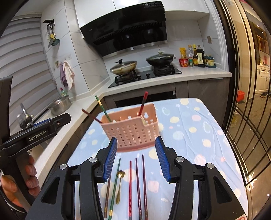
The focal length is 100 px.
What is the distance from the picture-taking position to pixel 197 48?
92.1 cm

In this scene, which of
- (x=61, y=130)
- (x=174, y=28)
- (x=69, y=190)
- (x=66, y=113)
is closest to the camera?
(x=69, y=190)

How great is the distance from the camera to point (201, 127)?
38.1 cm

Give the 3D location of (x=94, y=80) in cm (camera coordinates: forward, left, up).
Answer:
(109.2, 47.5, 37.6)

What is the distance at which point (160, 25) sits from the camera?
0.820 meters

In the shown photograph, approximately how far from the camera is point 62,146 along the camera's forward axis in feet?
1.496

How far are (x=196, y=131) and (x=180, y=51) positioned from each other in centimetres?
121.3

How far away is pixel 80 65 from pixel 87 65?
0.113m

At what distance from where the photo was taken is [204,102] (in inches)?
35.33

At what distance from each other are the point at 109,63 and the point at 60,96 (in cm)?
82.0

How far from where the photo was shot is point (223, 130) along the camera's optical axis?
3.482 feet

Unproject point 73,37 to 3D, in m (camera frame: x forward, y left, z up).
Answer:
(0.707, 0.637, 0.772)

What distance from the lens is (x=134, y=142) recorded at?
368 mm

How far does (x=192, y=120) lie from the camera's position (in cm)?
43.3

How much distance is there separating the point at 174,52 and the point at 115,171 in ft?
4.727

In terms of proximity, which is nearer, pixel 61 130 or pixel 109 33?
pixel 61 130

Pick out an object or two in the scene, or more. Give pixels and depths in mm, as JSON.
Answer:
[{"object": "spoon", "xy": [119, 184], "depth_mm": 275}]

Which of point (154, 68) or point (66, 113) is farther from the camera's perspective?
point (154, 68)
